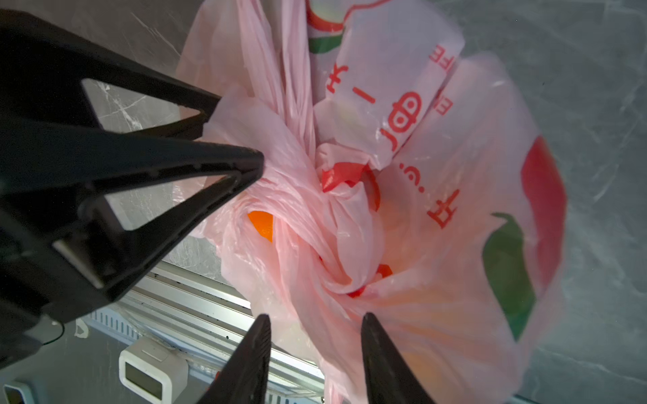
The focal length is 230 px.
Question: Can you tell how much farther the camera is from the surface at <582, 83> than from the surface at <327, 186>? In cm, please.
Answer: roughly 5.1 centimetres

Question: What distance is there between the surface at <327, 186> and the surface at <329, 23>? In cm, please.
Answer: roughly 7.8 centimetres

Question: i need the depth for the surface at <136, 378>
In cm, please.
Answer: roughly 30.3 centimetres

